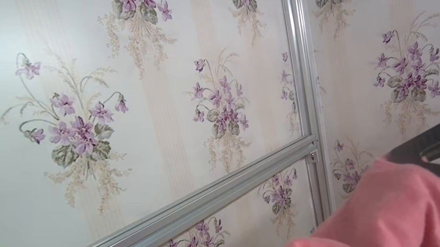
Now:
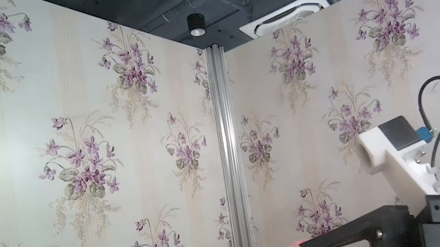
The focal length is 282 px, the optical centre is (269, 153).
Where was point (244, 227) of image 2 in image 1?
[309, 88]
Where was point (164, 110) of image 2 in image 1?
out of view
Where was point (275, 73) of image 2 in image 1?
out of view
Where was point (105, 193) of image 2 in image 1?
[158, 19]
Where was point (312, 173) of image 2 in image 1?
[402, 8]
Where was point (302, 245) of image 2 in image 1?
moved
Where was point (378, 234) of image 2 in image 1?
moved
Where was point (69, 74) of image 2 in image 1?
out of view
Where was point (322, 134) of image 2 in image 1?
out of view
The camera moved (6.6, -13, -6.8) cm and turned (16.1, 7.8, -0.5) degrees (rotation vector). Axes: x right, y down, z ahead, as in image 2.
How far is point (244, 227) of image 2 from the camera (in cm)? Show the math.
In image 1: (309, 88)
Lens distortion: small, but non-square pixels can throw off triangulation
Depth by eye ≈ 71.2 cm
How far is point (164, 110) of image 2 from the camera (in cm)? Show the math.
In image 1: out of view, so can't triangulate
Depth by eye ≈ 60.8 cm
